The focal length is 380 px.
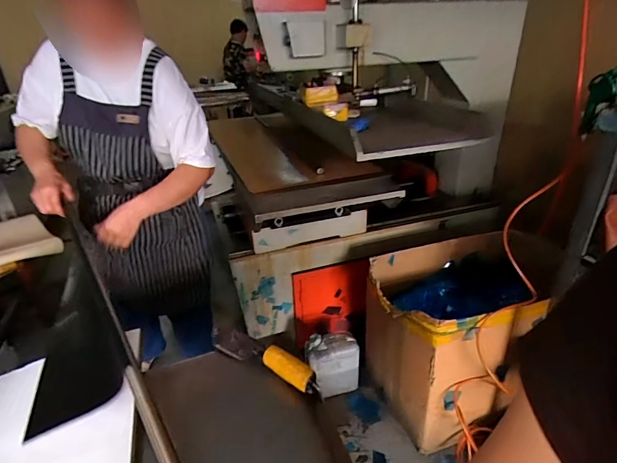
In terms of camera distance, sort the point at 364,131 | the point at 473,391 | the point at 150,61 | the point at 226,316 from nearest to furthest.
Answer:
1. the point at 150,61
2. the point at 473,391
3. the point at 364,131
4. the point at 226,316

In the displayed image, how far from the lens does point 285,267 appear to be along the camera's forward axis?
5.125 ft

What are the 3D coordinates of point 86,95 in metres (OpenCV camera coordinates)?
(-0.570, -0.350, 0.985)

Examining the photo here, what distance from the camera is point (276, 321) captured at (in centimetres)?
166.3

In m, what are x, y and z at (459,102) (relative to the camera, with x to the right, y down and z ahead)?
(0.874, -0.751, 2.223)

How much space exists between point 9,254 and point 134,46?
4.820 ft

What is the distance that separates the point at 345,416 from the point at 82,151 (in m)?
1.288

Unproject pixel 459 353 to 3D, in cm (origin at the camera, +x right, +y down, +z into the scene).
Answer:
(45.0, 36.5, 114.7)

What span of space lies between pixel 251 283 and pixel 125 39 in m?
0.948

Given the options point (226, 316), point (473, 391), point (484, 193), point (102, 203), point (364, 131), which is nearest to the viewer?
point (102, 203)

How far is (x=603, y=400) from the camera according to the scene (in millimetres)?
180

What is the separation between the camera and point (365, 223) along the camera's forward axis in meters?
1.598

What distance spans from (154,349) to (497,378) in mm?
1386

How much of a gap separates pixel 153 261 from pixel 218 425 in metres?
0.759

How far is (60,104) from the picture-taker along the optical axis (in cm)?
98.9

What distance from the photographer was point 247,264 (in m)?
1.506

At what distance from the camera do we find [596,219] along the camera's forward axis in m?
0.857

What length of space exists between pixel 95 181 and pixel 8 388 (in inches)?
23.28

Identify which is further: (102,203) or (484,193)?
(484,193)

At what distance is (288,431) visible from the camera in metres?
0.572

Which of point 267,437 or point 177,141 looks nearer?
point 267,437

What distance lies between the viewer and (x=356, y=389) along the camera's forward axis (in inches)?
59.59
